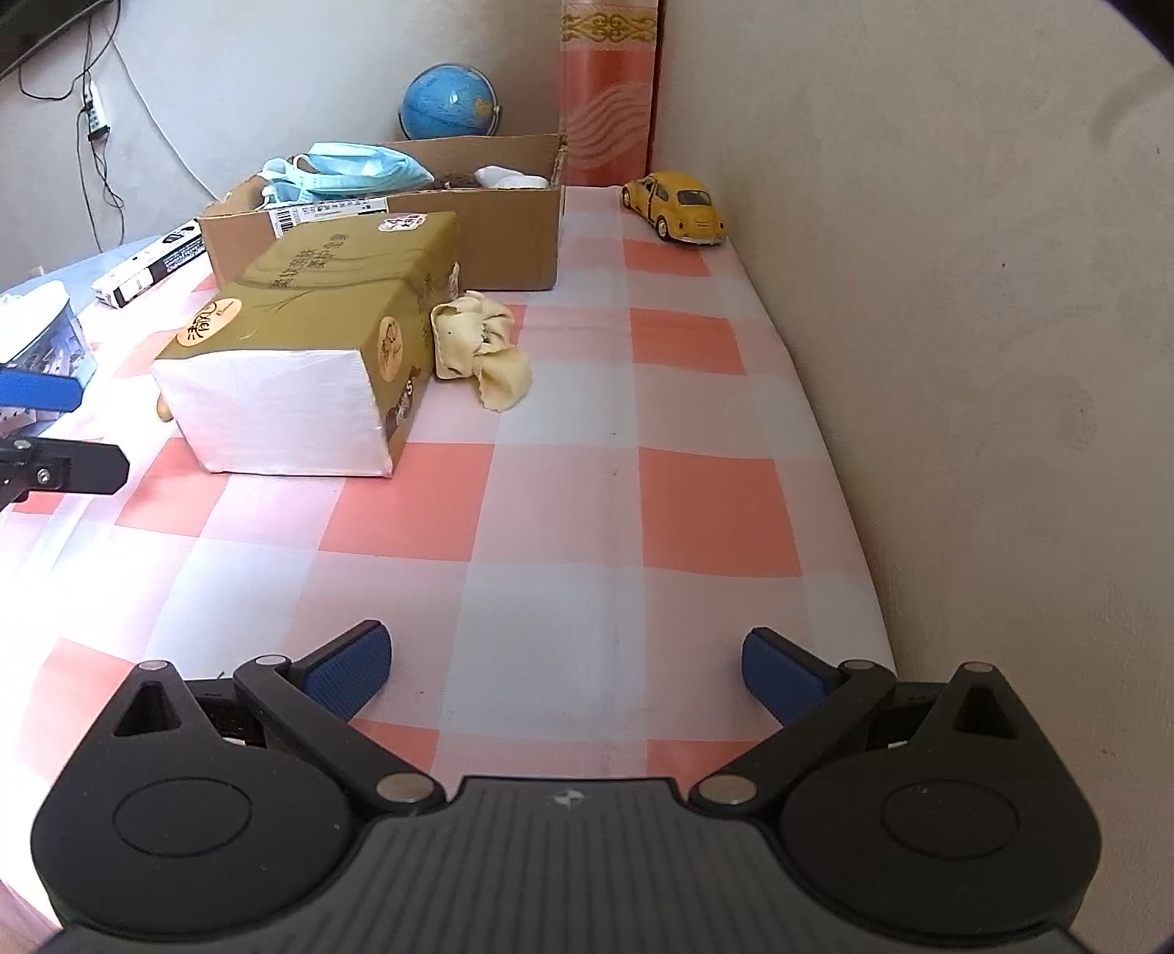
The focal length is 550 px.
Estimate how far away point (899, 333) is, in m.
0.169
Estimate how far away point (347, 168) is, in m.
0.295
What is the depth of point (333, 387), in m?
0.164
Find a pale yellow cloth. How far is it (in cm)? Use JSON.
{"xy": [470, 329], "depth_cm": 21.9}
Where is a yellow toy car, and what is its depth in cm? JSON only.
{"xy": [679, 207], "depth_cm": 34.3}
